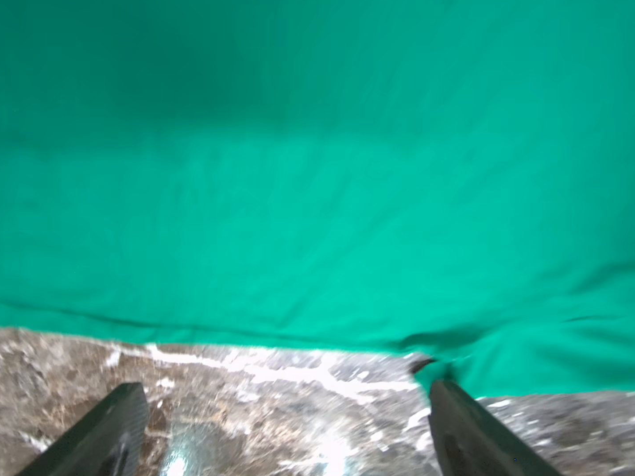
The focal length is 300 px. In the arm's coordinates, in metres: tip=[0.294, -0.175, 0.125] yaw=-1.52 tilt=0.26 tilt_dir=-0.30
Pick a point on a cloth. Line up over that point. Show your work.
Cloth: at (396, 158)
Spot straight below the gripper: (270, 265)
Gap right in the picture ≈ 0.085 m
Gap up in the picture ≈ 0.068 m
Picture right, in the arm's axes = (cos(yaw), sin(yaw)) = (cos(-1.52), sin(-1.52)) = (0.051, -0.999)
Picture up, in the arm's axes = (-sin(yaw), cos(yaw)) = (0.999, 0.051)
Move = gap right * picture right + gap up * picture up = 0.085 * (0.051, -0.999) + 0.068 * (0.999, 0.051) = (0.072, -0.081) m
New position = tip + move = (0.294, -0.175) + (0.072, -0.081) = (0.366, -0.256) m
Distance to move = sqrt(0.072^2 + (-0.081)^2) = 0.108 m
Lined up already (within 0.02 m)? 0.108 >= 0.02, so no
